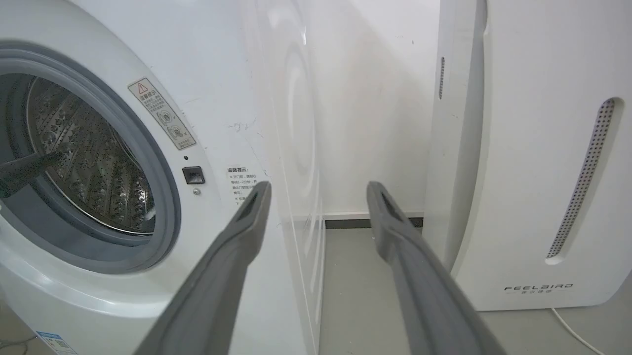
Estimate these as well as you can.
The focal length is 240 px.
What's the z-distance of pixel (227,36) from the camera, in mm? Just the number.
201
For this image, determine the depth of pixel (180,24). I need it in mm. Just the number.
201
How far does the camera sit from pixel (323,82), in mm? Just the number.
698
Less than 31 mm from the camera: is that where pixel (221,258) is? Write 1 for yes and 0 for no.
0
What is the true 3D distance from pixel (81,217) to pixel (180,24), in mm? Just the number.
465
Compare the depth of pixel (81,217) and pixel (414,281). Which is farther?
pixel (81,217)
